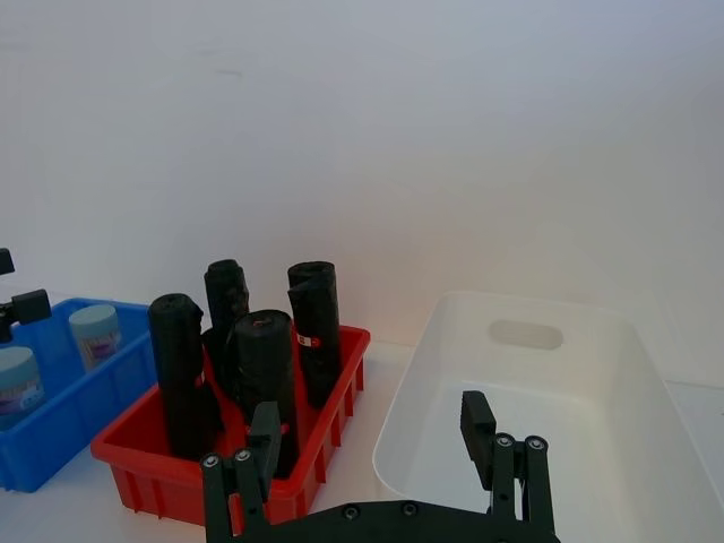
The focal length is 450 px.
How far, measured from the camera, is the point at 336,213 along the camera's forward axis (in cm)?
57.1

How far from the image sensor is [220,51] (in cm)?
53.3

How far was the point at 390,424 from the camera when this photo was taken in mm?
314

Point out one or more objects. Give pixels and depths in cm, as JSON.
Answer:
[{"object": "swabs", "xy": [94, 335], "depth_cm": 51.3}]

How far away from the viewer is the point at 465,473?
0.40 metres

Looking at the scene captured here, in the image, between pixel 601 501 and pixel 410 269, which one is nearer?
pixel 601 501

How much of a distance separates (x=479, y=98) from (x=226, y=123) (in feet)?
1.02

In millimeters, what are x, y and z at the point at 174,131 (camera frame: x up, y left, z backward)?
(187, 248, -591)

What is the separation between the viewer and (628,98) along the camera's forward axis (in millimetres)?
433

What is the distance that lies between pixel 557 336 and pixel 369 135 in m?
0.31

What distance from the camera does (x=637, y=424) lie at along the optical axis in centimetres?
37.0

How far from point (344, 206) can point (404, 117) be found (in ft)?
0.43

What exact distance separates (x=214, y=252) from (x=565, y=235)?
0.47 meters

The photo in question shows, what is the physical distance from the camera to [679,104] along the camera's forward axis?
42.3 cm

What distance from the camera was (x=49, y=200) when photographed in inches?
27.51

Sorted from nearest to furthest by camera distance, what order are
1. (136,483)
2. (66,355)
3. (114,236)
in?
(136,483)
(66,355)
(114,236)

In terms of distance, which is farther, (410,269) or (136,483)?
(410,269)

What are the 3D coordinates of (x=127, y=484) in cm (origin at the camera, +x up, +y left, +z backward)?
(-17.0, 18.6, -35.3)
